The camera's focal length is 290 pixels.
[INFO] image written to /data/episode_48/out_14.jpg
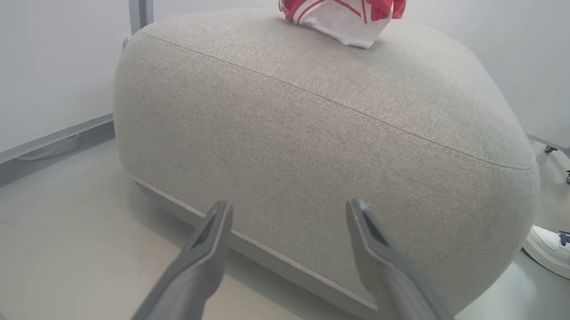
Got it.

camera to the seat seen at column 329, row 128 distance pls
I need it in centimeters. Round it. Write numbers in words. Twenty-eight centimetres
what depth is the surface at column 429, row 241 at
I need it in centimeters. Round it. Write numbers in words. Twenty-seven centimetres
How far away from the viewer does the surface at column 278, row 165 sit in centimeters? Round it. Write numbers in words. Thirty-one centimetres
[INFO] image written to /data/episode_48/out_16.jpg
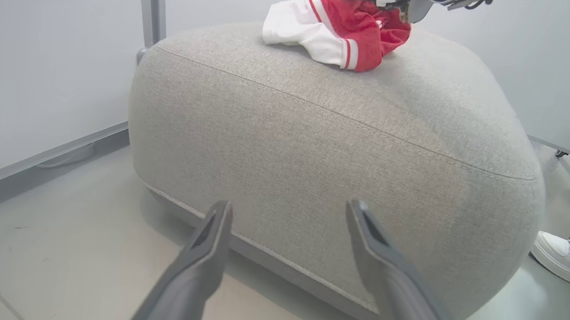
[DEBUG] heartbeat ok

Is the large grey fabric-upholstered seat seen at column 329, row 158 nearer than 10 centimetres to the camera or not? No
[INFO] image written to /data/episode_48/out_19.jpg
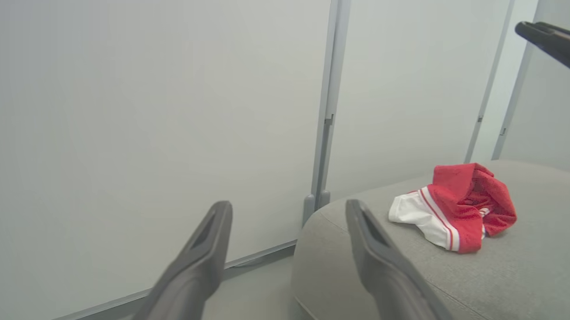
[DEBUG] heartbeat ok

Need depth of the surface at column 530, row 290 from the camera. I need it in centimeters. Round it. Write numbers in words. Thirty-six centimetres
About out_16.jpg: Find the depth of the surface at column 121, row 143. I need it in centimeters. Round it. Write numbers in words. Seventy-four centimetres
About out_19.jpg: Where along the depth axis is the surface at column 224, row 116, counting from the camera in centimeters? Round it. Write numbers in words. Sixty-nine centimetres
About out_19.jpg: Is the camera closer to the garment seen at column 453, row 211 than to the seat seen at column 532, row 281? No
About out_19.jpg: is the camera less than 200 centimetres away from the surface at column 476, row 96 Yes
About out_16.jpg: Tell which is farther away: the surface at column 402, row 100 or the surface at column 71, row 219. The surface at column 71, row 219
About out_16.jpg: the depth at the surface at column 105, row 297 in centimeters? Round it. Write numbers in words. Forty-two centimetres
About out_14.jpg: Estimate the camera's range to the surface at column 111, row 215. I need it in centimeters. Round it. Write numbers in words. Fifty-two centimetres
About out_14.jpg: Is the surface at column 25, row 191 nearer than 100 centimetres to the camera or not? Yes
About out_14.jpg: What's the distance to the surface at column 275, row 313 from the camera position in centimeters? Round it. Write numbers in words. Forty-three centimetres
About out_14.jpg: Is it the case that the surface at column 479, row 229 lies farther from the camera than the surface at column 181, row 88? No
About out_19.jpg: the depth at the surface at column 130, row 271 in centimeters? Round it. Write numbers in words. Sixty-seven centimetres
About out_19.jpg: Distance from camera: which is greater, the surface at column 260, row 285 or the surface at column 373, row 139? The surface at column 373, row 139
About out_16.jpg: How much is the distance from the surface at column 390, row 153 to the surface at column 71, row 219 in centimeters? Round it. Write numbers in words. Fifty-six centimetres
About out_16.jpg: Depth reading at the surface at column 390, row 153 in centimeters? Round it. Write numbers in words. Twenty-eight centimetres
